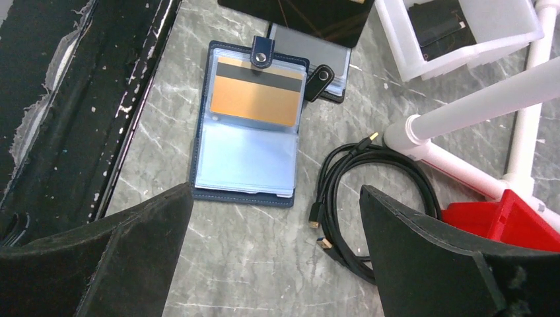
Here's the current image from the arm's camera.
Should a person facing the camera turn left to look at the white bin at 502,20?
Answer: Yes.
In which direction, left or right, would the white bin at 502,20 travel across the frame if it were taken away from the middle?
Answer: Right.
